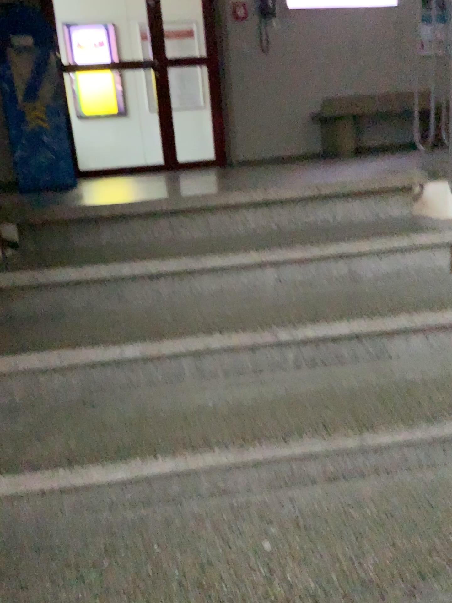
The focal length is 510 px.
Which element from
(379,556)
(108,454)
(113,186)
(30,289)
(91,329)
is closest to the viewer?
(379,556)

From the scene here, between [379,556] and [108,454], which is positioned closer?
[379,556]

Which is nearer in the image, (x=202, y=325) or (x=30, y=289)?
(x=202, y=325)

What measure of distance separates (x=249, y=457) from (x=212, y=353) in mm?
341

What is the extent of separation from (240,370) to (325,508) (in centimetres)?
43

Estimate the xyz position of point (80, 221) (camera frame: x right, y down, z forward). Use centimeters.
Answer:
(-57, -29, 198)

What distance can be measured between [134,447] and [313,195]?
118cm

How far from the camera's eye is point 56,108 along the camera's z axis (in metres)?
3.22

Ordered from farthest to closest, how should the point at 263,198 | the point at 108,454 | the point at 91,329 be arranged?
the point at 263,198 → the point at 91,329 → the point at 108,454

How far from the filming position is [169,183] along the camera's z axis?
7.13ft

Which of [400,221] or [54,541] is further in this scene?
[400,221]

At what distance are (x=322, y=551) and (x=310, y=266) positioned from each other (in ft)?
2.99

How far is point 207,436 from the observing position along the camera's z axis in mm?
1192

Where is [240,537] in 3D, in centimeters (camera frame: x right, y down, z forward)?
(3, 53, 111)

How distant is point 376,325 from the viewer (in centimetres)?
145

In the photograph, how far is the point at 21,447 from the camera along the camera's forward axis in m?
1.24

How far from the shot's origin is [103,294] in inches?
66.6

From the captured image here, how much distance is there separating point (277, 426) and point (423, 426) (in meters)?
0.35

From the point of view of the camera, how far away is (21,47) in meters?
3.06

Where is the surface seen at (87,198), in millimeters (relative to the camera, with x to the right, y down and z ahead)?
(-759, -534, 2779)

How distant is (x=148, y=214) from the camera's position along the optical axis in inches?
75.7

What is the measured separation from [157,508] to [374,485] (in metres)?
0.52

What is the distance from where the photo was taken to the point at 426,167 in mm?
1960
